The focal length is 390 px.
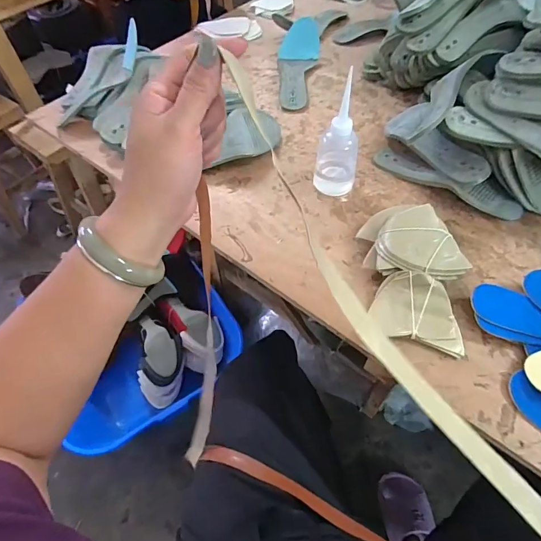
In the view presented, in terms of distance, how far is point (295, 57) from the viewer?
2.763 ft

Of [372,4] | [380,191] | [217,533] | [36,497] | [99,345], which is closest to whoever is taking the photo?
[36,497]

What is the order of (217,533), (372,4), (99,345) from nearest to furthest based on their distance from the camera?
(99,345), (217,533), (372,4)

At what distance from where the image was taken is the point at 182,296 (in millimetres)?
1182

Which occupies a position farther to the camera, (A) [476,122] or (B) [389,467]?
(B) [389,467]

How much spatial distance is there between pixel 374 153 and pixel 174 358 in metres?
0.759

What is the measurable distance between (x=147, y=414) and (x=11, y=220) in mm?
996

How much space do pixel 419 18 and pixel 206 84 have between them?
1.981 ft

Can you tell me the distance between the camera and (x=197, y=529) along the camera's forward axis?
505 millimetres

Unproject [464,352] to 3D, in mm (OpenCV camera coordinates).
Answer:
(231, 97, 463)

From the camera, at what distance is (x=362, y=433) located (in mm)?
1089

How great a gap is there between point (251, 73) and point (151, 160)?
0.690 m

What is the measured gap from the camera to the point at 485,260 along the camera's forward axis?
0.547 meters

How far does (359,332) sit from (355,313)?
0.052 ft

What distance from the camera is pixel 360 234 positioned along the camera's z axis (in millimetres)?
548

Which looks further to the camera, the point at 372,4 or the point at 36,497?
the point at 372,4

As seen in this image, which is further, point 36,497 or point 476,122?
point 476,122

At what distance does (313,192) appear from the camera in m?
0.631

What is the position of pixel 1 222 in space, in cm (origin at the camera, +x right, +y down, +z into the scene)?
(-111.2, -20.0, 160.4)

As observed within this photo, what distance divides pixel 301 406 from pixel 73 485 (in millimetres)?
705

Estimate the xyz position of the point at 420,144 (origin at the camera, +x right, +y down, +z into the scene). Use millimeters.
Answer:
(242, -202, 625)

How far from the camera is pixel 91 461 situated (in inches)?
39.76

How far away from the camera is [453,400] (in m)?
0.439
